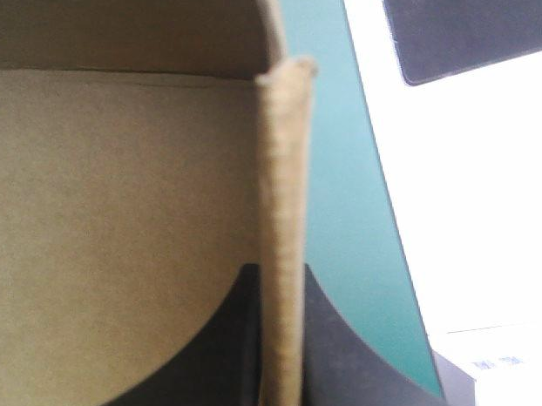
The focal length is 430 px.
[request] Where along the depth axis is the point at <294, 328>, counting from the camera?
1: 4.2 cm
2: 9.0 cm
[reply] 2
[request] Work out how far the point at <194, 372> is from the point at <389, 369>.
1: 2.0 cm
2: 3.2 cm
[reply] 2
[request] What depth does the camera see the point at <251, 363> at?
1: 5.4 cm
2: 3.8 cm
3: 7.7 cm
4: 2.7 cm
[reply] 3
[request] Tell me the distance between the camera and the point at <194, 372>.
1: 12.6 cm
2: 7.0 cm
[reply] 2
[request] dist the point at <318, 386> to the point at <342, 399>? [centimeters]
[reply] 0.5 cm
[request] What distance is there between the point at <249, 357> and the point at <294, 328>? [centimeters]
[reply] 1.6 cm
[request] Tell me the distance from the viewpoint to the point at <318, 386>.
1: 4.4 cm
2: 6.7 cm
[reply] 2
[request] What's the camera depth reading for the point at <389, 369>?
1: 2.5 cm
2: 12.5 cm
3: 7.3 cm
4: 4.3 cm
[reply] 3
